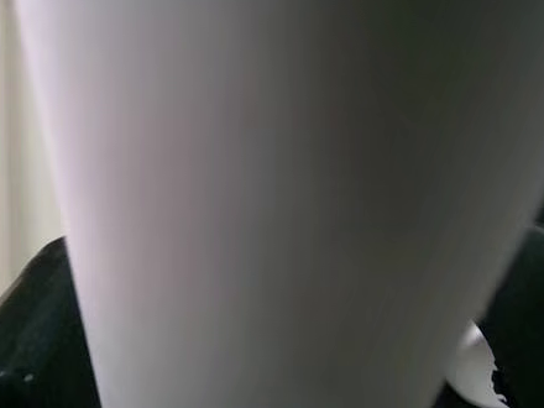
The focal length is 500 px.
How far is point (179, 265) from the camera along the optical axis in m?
0.054

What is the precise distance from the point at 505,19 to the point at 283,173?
0.024 metres

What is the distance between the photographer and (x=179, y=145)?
0.047m

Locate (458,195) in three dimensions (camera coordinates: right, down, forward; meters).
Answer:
(0.019, -0.001, 0.050)

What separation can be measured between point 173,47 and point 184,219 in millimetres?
17

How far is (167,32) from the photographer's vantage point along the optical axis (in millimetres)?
43

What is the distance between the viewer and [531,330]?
71mm

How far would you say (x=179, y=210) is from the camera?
5.1 cm

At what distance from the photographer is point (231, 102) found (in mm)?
44

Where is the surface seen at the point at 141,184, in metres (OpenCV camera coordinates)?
(-0.014, -0.002, 0.051)

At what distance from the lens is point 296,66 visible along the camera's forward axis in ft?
0.135

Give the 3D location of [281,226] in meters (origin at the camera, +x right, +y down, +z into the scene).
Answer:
(0.001, 0.002, 0.049)

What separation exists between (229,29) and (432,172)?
2.3 cm

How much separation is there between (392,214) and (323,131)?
1.1 cm

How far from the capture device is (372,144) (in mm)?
44

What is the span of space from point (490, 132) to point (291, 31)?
0.023 metres

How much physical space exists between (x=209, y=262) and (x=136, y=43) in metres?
0.023

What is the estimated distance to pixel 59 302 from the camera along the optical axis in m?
0.064
